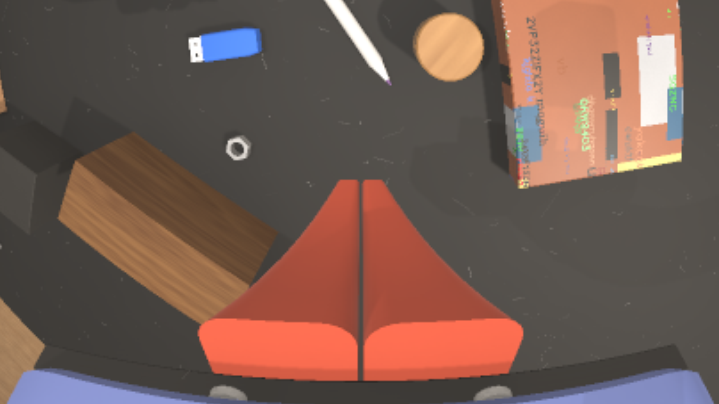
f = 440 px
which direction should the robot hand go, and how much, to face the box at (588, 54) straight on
right: 119 mm, up: 10 mm
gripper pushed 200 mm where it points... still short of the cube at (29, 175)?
no
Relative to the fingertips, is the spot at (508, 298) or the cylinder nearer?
the cylinder
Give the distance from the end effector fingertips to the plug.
about 161 mm
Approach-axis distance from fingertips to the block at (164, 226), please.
about 77 mm
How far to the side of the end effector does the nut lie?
left: 75 mm
